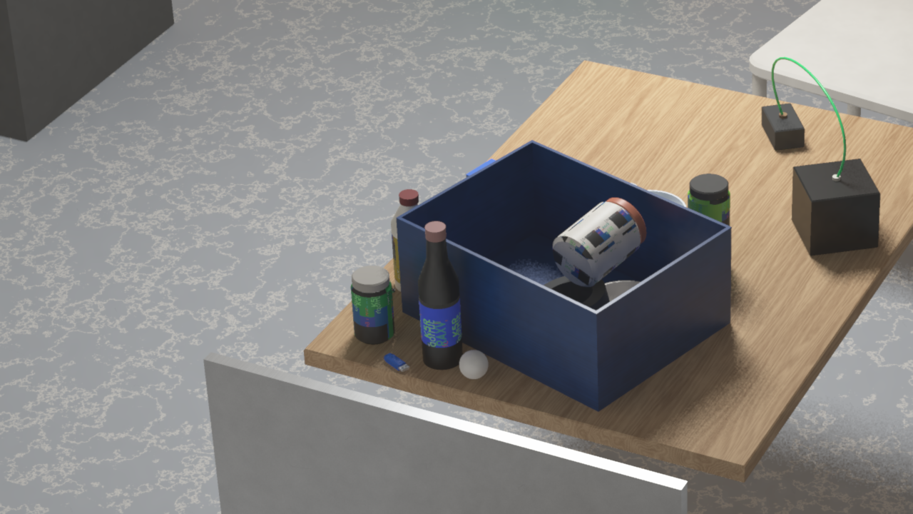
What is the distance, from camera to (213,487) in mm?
4848

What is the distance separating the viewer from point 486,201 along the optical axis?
13.744 ft

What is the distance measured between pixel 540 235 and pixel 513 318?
37.8 centimetres

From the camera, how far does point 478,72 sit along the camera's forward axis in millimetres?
6105

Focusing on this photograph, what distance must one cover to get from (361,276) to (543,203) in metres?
0.381

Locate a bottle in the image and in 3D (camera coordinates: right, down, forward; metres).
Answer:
[439, 303], at (-0.024, 0.068, 3.944)

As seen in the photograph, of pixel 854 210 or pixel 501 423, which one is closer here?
pixel 854 210

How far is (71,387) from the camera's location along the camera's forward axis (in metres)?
5.133

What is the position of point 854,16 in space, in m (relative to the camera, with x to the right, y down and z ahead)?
(0.776, -0.469, 5.272)

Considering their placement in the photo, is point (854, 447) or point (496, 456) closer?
point (496, 456)

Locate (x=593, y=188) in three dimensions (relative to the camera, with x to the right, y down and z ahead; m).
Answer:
(0.211, -0.106, 4.163)

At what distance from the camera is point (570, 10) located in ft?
20.800

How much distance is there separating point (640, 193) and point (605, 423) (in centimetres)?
40.2

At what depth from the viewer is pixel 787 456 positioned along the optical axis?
15.912 ft

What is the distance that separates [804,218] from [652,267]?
10.53 inches

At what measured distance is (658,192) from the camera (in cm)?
434.4

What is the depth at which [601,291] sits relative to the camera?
399.1cm

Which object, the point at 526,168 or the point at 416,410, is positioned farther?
the point at 526,168
